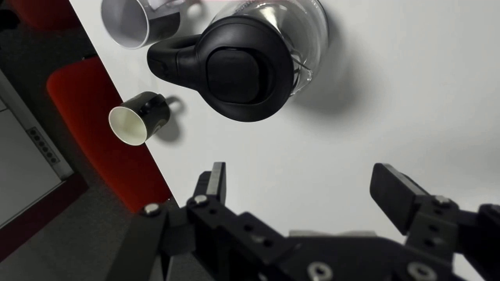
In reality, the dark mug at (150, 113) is 8 centimetres wide.
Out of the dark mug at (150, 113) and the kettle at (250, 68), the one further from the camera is the dark mug.
